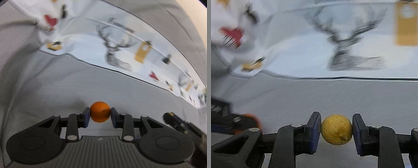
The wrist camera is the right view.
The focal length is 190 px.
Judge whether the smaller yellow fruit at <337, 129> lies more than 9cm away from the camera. Yes.
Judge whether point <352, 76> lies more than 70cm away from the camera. No.
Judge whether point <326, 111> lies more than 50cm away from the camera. No.
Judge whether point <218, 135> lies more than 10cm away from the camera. Yes.
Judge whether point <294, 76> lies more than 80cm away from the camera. No.
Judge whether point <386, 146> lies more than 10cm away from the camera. No.
